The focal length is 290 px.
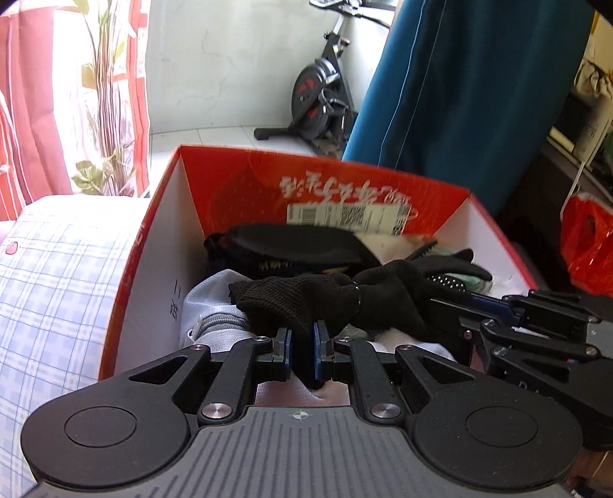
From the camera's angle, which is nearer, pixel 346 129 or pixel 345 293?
pixel 345 293

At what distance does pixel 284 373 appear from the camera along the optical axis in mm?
97

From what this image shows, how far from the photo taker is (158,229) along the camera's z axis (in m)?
0.163

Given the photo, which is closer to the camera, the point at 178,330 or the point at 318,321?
the point at 318,321

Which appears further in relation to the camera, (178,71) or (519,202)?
(178,71)

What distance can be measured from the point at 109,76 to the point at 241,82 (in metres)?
1.329

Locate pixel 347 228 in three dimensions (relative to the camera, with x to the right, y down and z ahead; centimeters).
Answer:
(4.7, -3.1, 29.4)

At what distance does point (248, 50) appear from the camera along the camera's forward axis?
55.37 inches

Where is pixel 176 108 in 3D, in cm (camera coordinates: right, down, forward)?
(-79.0, -94.5, 149.7)

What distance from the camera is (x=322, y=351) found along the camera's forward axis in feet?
0.344

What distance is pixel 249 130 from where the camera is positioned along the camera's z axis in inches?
68.44

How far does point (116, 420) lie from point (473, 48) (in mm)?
446

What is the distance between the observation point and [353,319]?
170 millimetres

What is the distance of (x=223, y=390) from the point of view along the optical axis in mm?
67

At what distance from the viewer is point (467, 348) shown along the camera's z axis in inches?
5.79

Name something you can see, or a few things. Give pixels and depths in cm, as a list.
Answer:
- barcode label (349,217): 28.5 cm
- black knit glove (299,297): 15.1 cm
- blue-white checked cloth (58,276): 23.5 cm
- open red box (161,215): 17.0 cm

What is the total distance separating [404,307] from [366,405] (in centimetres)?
12.5

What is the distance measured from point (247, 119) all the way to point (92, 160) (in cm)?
146.0
